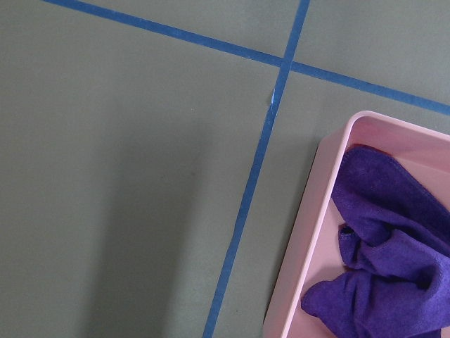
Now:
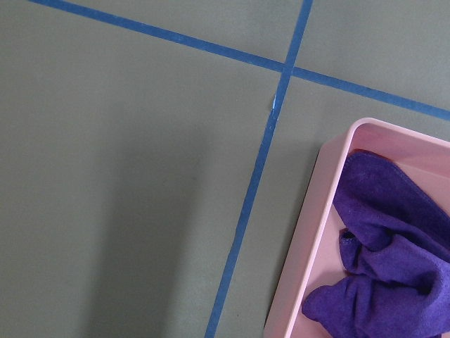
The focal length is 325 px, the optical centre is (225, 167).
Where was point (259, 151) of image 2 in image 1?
[258, 146]
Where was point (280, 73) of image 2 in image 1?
[278, 68]
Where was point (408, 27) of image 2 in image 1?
[408, 21]
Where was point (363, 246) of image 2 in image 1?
[363, 240]
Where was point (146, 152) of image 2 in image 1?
[145, 147]
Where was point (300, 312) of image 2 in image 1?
[299, 307]
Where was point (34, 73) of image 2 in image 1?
[32, 69]
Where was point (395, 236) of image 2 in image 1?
[394, 230]
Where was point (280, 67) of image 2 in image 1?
[278, 62]
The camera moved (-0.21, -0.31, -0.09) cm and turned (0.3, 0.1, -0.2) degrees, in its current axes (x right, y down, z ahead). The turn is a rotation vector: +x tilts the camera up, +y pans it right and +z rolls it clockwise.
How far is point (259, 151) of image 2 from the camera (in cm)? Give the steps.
Match in image 1: (258, 146)
Lens distortion: small
Corrected for the turn = (258, 146) rotated by (-0.3, -0.1, 0.2) degrees = (257, 148)
Parallax in y = 148 - 151 = -3 px, too small to triangulate
Estimated depth ≈ 34.9 cm
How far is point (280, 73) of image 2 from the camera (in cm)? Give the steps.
Match in image 1: (278, 68)
Lens distortion: small
Corrected for the turn = (278, 68) rotated by (-0.3, -0.1, 0.2) degrees = (278, 70)
Parallax in y = 70 - 73 = -3 px, too small to triangulate
Estimated depth ≈ 34.7 cm
